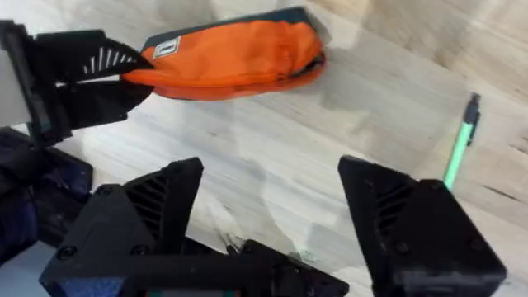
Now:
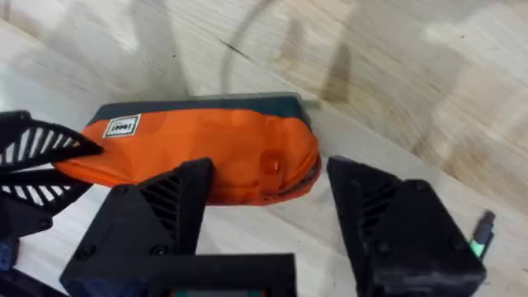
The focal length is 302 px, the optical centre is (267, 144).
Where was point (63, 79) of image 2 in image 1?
[116, 20]
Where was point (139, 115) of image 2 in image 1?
[179, 37]
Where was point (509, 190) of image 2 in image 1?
[492, 72]
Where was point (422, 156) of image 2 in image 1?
[414, 50]
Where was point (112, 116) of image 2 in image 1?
[158, 43]
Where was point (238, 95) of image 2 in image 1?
[256, 14]
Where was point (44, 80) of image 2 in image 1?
[101, 23]
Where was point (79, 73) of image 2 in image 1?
[127, 13]
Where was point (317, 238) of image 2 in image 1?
[331, 136]
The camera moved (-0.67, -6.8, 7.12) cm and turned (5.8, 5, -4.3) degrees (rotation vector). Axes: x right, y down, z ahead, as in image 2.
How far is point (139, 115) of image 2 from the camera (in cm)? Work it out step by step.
Match in image 1: (179, 37)
Lens distortion: small
Without the rotation = (179, 37) rotated by (-5.8, -5, 4.3) degrees = (160, 61)
Disparity in y = 61 - 115 = -54 px
Pixels from centre = 61 - 144 = -83 px
Depth = (focal length × move down - pixels from centre × move ahead) / disparity = (302 × (-6.8) - (-83) × 7.12) / (-54) = (-2053.6 - (-590.96)) / (-54) = -1462.64 / (-54) = 27.1 cm
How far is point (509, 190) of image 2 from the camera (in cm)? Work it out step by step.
Match in image 1: (492, 72)
Lens distortion: small
Without the rotation = (492, 72) rotated by (-5.8, -5, 4.3) degrees = (454, 122)
Disparity in y = 122 - 190 = -68 px
Pixels from centre = 122 - 144 = -22 px
Depth = (focal length × move down - pixels from centre × move ahead) / disparity = (302 × (-6.8) - (-22) × 7.12) / (-68) = (-2053.6 - (-156.64)) / (-68) = -1896.96 / (-68) = 27.9 cm
